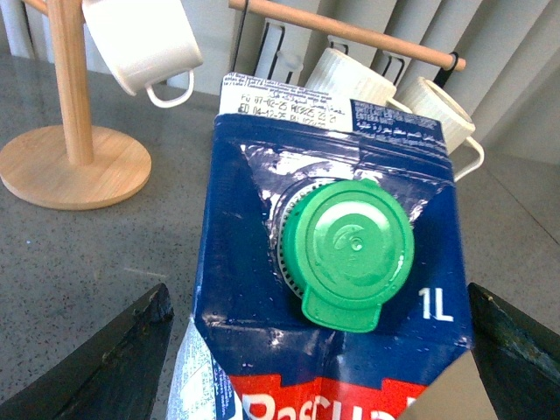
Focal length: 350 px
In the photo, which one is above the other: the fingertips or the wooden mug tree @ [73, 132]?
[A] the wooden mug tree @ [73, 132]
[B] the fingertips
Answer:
A
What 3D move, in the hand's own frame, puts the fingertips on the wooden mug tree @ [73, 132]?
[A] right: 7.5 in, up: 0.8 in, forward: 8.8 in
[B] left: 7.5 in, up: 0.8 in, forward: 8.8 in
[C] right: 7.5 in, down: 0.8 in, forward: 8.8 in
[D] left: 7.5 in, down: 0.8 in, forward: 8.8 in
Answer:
D
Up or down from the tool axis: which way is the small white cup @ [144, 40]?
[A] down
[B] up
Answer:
B
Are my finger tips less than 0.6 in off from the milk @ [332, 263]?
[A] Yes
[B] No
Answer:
B
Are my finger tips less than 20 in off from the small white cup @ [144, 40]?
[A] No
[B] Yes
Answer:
B
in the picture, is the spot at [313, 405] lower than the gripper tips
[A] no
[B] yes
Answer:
B
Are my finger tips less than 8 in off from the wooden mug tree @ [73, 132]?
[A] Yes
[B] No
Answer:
B
